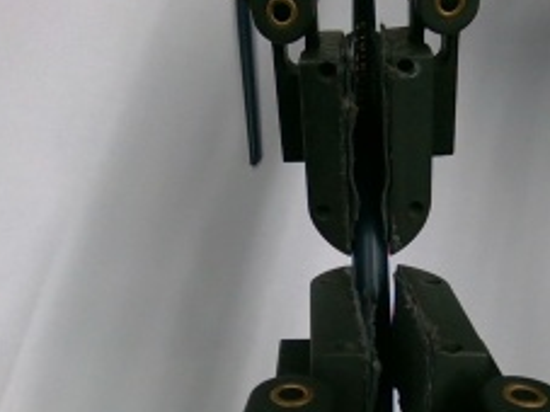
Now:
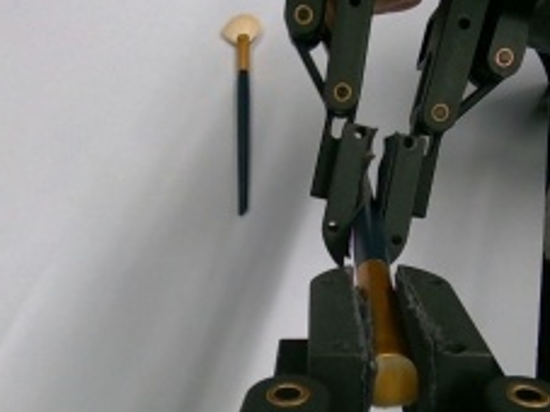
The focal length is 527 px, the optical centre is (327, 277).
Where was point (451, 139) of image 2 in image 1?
[489, 40]
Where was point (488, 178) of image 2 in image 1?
[534, 85]
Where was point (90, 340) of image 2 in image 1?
[112, 319]
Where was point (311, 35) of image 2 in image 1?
moved
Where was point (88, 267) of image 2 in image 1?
[100, 241]
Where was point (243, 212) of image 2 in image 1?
[256, 161]
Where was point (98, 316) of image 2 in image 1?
[116, 292]
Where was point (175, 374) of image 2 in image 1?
[200, 347]
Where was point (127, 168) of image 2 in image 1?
[125, 124]
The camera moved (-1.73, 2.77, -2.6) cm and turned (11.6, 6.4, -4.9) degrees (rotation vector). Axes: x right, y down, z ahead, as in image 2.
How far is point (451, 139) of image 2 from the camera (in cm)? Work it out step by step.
In image 1: (489, 40)
Lens distortion: small
Without the rotation = (489, 40) rotated by (-11.6, -6.4, 4.9) degrees = (432, 174)
Shift in y = 174 - 139 = 35 px
Pixels from centre = 174 - 277 = -103 px
Depth = (focal length * move down - pixels from centre * move ahead) / shift = (527 * 2.77 - (-103) * (-2.6)) / 35 = (1459.79 - 267.8) / 35 = 1191.99 / 35 = 34.1 cm
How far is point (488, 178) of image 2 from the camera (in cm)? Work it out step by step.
In image 1: (534, 85)
Lens distortion: small
Without the rotation = (534, 85) rotated by (-11.6, -6.4, 4.9) degrees = (471, 218)
Shift in y = 218 - 178 = 40 px
Pixels from centre = 218 - 277 = -59 px
Depth = (focal length * move down - pixels from centre * move ahead) / shift = (527 * 2.77 - (-59) * (-2.6)) / 40 = (1459.79 - 153.4) / 40 = 1306.39 / 40 = 32.7 cm
